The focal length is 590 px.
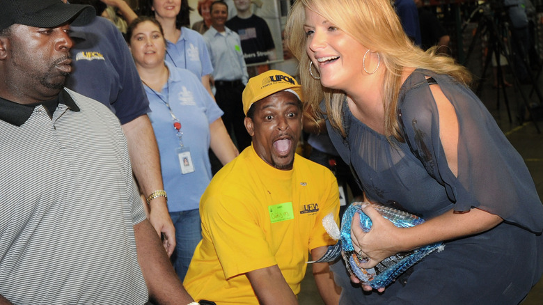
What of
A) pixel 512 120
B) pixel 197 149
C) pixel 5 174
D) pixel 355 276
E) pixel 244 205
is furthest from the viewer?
pixel 512 120

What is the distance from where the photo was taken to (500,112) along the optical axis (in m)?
9.83

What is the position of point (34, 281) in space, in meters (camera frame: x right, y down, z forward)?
(-0.72, 0.39, 1.79)

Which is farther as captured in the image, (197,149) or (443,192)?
(197,149)

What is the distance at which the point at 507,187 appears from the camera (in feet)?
5.77

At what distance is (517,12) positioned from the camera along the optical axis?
1018 centimetres

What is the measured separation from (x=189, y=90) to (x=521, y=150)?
4.93 meters

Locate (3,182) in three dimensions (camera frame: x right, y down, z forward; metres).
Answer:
(-0.77, 0.09, 1.70)

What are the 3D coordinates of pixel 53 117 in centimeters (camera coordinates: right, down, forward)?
(-72, -12, 194)

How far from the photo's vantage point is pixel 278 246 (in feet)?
8.60

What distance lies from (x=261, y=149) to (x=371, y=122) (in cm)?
88

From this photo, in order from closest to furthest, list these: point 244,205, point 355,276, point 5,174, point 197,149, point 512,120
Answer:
point 5,174, point 355,276, point 244,205, point 197,149, point 512,120

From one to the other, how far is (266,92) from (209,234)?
0.74m

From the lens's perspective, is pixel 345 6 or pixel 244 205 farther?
pixel 244 205

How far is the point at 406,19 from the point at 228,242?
3.53 meters

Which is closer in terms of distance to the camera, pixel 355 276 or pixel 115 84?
pixel 355 276

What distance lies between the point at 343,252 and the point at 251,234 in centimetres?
51

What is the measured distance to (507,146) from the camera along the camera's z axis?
1829mm

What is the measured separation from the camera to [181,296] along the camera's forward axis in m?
2.15

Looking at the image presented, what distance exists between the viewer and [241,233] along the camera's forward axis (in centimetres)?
245

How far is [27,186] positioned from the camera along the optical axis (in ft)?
5.73

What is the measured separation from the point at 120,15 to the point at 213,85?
1.40m

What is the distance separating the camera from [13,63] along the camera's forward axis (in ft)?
6.14
